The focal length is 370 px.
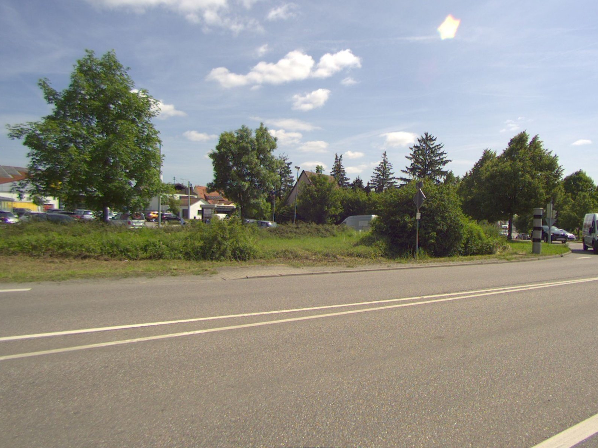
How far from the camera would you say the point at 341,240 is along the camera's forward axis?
24527mm

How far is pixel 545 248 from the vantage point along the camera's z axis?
1994 centimetres

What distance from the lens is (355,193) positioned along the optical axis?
51.1 metres

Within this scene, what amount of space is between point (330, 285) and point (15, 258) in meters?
10.5

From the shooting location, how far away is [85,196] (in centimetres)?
1919

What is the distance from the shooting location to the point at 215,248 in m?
15.4

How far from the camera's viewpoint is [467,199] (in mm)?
37592

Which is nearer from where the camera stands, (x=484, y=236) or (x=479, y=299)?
(x=479, y=299)

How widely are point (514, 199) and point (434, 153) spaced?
116 ft

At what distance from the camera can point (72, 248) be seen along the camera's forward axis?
13624 mm

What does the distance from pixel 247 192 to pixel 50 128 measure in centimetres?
1166

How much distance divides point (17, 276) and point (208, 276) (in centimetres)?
445

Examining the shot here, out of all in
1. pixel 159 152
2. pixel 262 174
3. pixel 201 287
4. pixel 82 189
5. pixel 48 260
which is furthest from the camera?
pixel 262 174

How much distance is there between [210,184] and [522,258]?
800 inches

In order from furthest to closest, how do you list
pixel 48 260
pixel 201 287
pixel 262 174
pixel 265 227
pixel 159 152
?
1. pixel 265 227
2. pixel 262 174
3. pixel 159 152
4. pixel 48 260
5. pixel 201 287

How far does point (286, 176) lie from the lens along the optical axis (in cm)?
7370

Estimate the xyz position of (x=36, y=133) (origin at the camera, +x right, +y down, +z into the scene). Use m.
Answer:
(-11.93, -3.96, 17.47)

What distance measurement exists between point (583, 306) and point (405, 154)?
6454 cm

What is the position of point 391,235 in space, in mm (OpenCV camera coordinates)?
(5679, 653, 22129)

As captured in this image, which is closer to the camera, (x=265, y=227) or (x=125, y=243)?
(x=125, y=243)

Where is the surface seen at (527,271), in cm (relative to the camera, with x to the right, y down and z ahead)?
(731, 147, 1138)

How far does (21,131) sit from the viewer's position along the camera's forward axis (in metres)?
18.5

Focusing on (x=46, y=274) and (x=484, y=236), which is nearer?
(x=46, y=274)
